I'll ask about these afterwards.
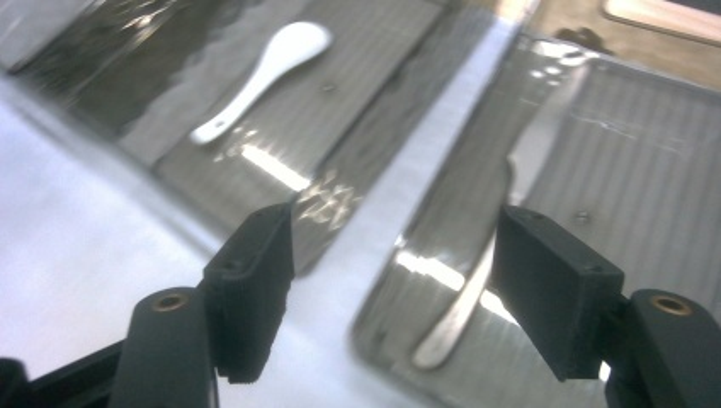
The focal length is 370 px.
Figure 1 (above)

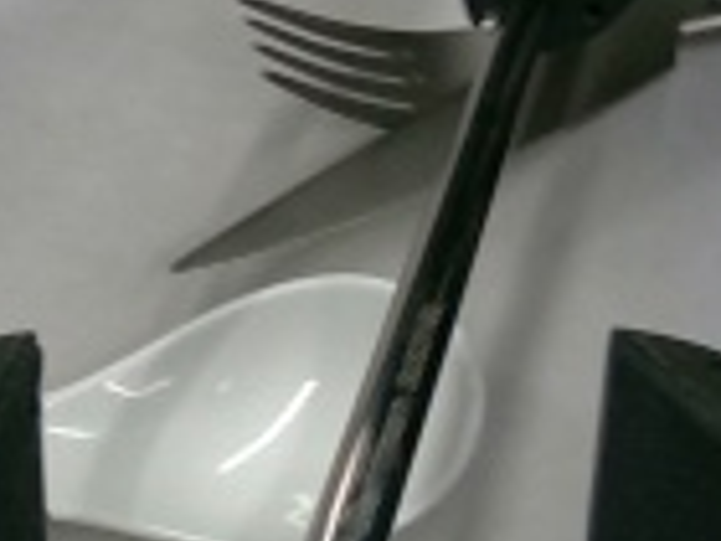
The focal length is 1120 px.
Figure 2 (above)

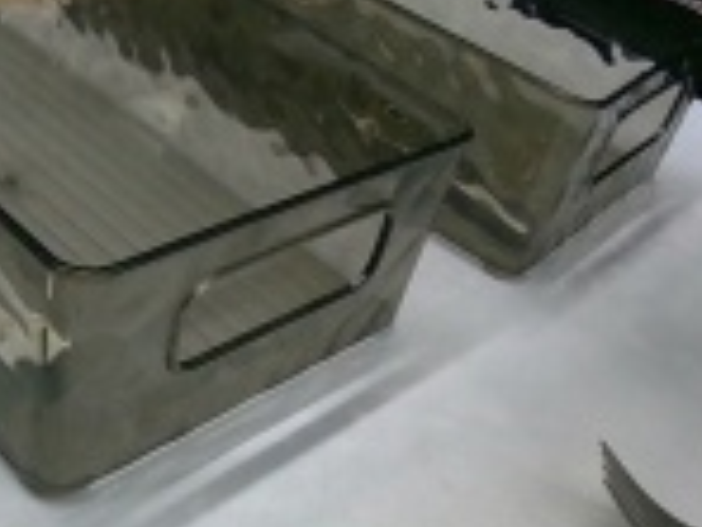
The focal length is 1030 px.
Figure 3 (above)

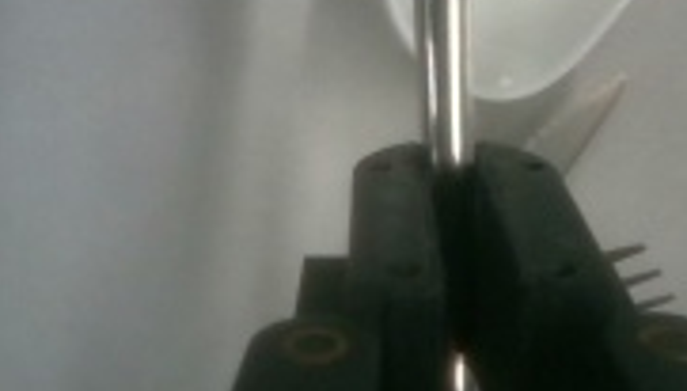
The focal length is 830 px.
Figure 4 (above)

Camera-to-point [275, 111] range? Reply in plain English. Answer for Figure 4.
Maybe 15.1 cm.
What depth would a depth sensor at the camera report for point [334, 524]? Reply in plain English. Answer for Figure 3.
It's roughly 27.9 cm from the lens.
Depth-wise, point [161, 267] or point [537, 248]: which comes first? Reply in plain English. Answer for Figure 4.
Should be point [537, 248].
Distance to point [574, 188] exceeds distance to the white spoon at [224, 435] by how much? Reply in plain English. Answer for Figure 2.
Around 3.5 cm deeper.
